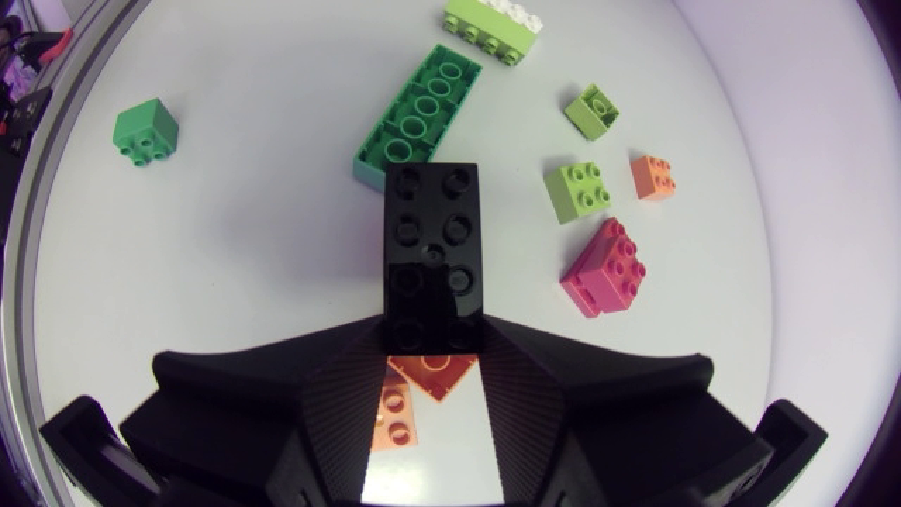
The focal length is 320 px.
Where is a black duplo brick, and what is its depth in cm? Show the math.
Pixel: (431, 231)
Edges: (432, 164), (432, 355)
Span in pixels = 355 - 164 = 191 px
True span ≈ 6.5 cm
Distance from the camera = focal length × true span / span in pixels = 320 × 6.5 / 191 = 10.9 cm
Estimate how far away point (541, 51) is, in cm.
22.4
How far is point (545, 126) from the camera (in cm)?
20.3
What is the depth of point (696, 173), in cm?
26.0
